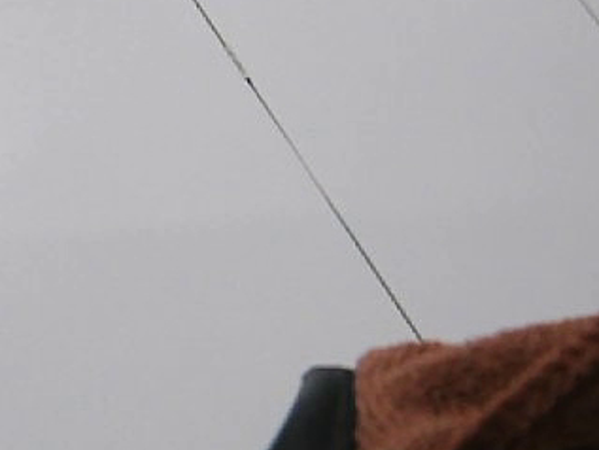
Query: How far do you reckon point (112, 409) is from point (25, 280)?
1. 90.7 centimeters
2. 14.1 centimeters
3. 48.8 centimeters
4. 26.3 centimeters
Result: 2
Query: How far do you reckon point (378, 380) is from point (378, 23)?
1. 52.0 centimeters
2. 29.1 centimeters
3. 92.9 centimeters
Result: 3
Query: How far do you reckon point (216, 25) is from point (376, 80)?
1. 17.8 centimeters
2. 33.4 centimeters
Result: 1
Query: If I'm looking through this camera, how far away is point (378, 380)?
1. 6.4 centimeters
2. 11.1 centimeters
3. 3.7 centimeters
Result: 2
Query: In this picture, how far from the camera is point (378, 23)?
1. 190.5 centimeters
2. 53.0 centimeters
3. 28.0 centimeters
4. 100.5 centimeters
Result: 4
